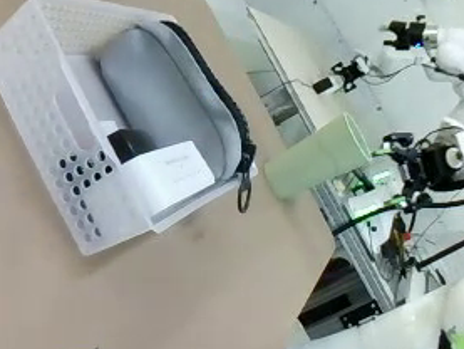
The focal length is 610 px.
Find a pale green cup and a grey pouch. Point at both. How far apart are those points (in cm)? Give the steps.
Pale green cup: pixel (335, 150), depth ≈ 94.1 cm
Grey pouch: pixel (161, 83), depth ≈ 62.3 cm
Gap in the image plane ≈ 24.7 cm
Depth gap = 94.1 - 62.3 = 31.8 cm
Total distance = √(gap in the image plane² + depth gap²) = √(24.7² + 31.8²) = 40.3 cm
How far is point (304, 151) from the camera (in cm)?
96.8
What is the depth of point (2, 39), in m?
0.457
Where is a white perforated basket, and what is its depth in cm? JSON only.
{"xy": [42, 54], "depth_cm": 44.3}
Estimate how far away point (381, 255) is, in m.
2.278
